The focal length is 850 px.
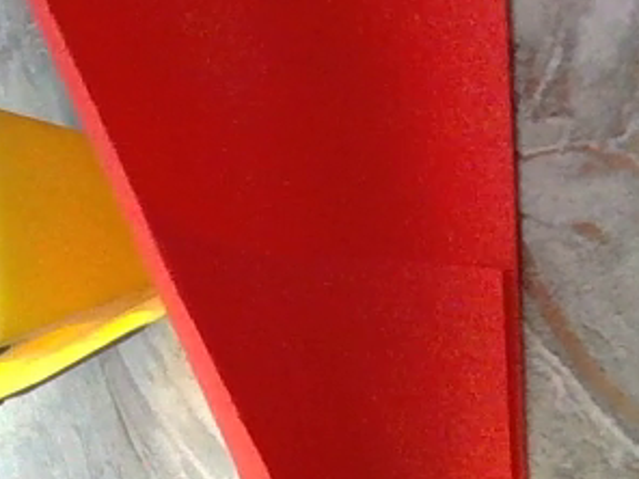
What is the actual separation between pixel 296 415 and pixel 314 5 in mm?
41

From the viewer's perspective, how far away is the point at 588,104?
73 mm

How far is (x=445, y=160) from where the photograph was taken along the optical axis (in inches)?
3.14

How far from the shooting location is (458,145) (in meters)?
0.079

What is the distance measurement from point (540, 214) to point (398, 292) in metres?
0.015

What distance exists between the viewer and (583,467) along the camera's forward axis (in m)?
0.075

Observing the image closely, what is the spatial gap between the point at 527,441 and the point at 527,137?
0.029m

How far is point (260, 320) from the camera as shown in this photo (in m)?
0.088

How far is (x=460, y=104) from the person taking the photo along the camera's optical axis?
7.9 centimetres

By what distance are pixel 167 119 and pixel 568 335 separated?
44 mm

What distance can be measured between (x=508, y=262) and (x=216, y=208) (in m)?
0.030

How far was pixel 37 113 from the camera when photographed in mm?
232

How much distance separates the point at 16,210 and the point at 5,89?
0.562 ft

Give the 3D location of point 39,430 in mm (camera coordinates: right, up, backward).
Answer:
(-89, -61, -262)

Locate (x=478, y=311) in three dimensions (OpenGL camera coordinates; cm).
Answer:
(1.5, -0.7, -7.9)

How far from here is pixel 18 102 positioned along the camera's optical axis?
251 mm

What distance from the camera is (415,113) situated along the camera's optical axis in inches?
3.18

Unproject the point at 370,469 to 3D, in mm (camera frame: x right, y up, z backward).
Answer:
(5, -23, -84)
